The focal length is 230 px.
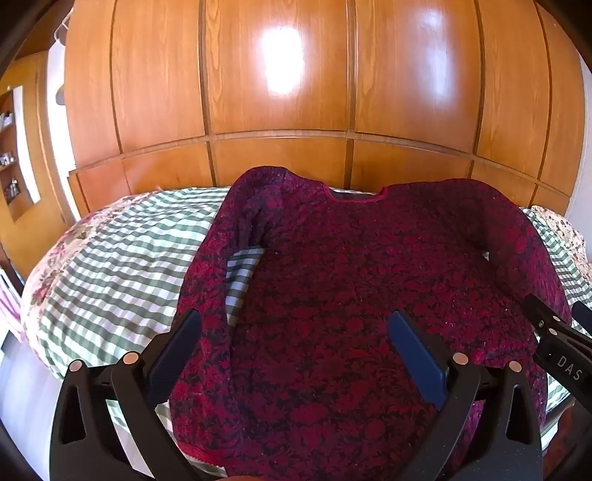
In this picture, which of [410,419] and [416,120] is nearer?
[410,419]

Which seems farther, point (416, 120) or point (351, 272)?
point (416, 120)

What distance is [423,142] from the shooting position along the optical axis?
0.47 m

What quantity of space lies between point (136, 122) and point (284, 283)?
60.5 cm

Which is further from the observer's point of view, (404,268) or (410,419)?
(404,268)

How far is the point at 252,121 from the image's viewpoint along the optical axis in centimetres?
47.0

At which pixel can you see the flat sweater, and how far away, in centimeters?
(352,266), 27.4 centimeters

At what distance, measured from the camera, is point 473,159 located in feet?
1.53

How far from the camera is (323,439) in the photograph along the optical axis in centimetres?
12.6

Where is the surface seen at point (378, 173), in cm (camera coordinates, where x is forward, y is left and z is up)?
(52.9, -20.5, 18.4)

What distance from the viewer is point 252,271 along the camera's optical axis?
0.953ft

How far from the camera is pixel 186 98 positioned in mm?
425

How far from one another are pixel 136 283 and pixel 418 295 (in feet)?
1.25

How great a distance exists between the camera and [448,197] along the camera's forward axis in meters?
0.34

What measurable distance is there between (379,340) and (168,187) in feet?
2.09

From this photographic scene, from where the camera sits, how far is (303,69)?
39.1 cm

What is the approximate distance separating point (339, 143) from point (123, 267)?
20.29 inches

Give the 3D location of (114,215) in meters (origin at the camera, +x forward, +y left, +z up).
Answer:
(0.450, 0.469, 0.080)
